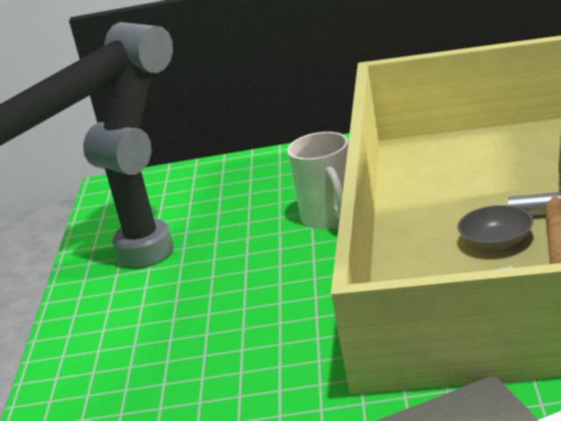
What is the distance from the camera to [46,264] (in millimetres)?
3428

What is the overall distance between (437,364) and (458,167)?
0.47 meters

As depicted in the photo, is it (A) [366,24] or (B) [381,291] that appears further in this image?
(A) [366,24]

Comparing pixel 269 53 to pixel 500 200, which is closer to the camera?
pixel 500 200

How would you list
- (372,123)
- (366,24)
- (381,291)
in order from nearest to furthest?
1. (381,291)
2. (372,123)
3. (366,24)

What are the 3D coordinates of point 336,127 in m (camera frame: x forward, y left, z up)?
(1.973, -0.094, 0.140)

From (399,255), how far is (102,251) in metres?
0.41

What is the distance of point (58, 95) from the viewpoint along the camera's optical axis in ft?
4.59

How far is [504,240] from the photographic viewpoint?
1.33m

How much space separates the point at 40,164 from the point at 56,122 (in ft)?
0.49

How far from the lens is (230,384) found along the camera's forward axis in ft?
4.03

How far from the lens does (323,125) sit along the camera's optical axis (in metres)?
1.97

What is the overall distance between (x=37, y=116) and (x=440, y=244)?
19.90 inches

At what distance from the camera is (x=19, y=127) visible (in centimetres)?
139.2

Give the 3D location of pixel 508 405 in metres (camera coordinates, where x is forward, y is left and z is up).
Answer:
(1.097, -0.214, -0.183)

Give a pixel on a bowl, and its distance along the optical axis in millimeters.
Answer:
[495, 226], 1400 millimeters

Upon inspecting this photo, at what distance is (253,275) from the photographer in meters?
1.42

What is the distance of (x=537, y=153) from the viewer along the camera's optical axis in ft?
5.11
